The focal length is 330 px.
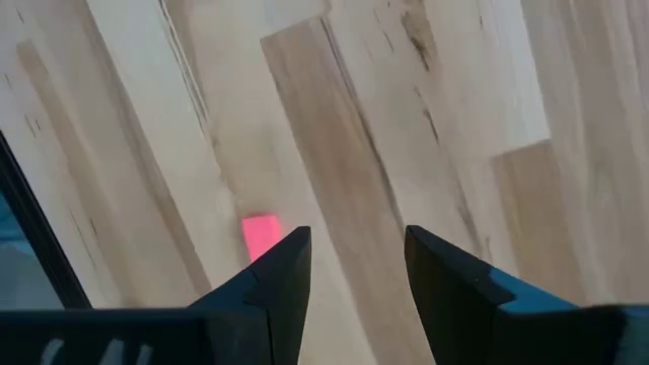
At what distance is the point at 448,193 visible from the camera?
0.186 metres

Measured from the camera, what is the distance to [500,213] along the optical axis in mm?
185

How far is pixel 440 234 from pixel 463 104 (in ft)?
0.242

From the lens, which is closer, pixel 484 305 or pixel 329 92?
pixel 484 305

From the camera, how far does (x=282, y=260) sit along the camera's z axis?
78 millimetres

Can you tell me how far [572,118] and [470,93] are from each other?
54 mm

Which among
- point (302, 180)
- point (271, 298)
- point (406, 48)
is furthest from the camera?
point (302, 180)

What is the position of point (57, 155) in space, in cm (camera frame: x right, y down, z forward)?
(-17.6, -1.8, 20.9)

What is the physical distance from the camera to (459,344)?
0.072 metres

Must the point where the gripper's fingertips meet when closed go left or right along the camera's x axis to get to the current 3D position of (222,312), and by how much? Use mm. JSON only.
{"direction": "left", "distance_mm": 23}

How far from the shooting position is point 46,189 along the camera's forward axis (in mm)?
215

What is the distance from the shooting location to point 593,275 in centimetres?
18.6

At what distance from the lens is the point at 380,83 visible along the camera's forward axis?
178mm

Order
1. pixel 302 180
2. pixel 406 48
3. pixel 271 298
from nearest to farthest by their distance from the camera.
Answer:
pixel 271 298 < pixel 406 48 < pixel 302 180

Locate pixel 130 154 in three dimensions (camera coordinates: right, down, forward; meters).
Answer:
(-0.125, -0.018, 0.203)

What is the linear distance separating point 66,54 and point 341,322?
234 mm

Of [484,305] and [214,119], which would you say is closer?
[484,305]

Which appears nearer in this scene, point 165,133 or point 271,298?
point 271,298

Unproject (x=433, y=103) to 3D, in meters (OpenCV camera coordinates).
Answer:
(0.055, -0.043, 0.177)

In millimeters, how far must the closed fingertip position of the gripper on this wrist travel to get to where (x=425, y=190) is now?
90

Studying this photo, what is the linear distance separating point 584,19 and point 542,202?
0.094 meters

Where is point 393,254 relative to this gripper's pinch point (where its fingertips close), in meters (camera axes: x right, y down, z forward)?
(0.027, 0.024, 0.088)

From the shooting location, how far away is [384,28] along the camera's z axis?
0.172 m

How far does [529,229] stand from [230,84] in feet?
0.617

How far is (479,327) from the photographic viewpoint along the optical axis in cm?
6.5

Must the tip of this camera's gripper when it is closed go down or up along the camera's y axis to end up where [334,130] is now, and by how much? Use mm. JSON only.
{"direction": "up", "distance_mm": 48}

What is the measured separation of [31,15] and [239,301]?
23.9 centimetres
